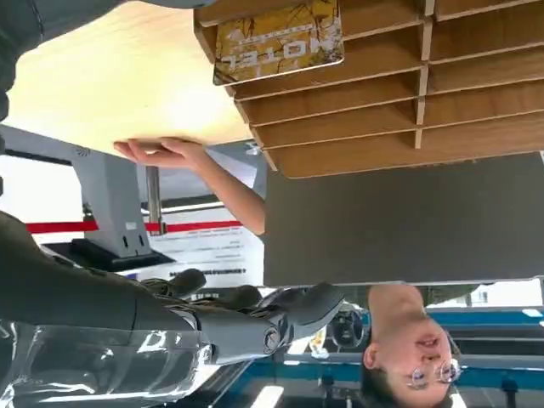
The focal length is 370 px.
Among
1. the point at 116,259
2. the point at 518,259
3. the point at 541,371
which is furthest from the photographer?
the point at 541,371

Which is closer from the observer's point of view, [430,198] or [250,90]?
[250,90]

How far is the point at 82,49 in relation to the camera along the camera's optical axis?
0.320 metres

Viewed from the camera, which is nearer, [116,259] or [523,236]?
[523,236]

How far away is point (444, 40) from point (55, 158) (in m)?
3.883

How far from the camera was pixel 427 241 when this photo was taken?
335 mm

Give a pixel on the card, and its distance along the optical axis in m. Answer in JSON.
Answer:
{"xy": [279, 38], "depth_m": 0.154}

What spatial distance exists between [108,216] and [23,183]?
228.4cm

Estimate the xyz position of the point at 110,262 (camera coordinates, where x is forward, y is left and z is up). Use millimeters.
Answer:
(1314, 594, -214)

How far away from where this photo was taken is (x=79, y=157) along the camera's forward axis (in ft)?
4.605

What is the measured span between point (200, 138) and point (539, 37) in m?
0.554

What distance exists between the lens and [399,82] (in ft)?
0.703

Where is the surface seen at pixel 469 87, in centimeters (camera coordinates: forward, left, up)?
(20.4, -10.6, 6.3)

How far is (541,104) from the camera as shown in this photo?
0.217 metres

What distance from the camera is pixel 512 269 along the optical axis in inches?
12.34

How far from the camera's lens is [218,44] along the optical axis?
0.533ft

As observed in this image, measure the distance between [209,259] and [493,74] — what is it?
215.15 inches

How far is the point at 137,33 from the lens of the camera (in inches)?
12.09
